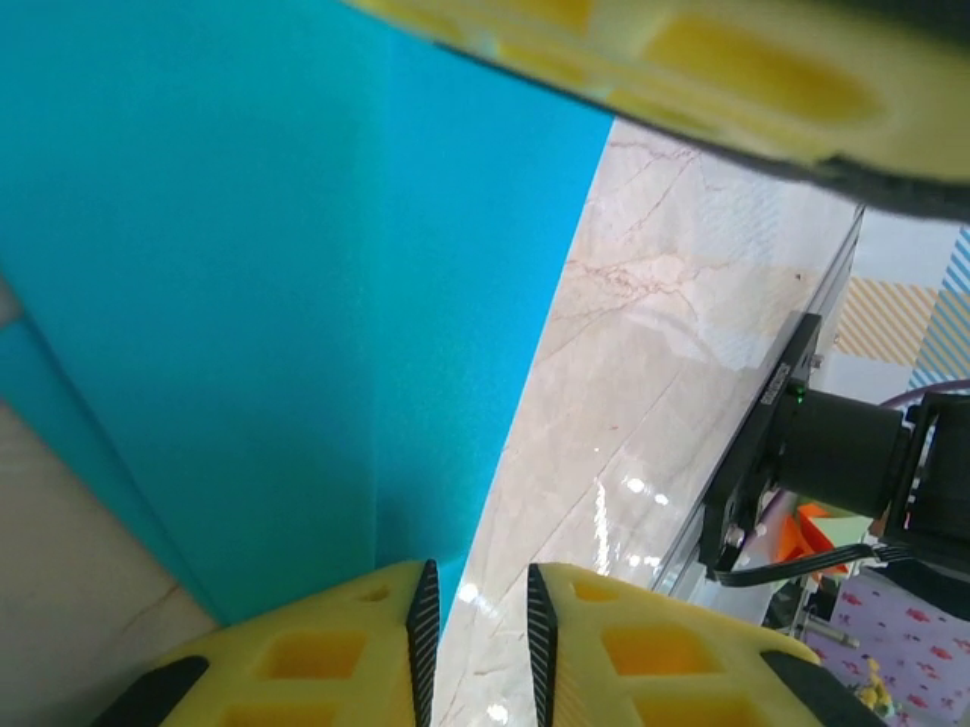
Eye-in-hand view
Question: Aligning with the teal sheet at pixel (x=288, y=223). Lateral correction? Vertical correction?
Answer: left 2 cm, up 6 cm

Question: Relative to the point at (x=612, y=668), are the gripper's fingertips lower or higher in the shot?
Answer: higher

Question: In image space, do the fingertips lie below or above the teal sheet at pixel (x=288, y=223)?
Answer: below

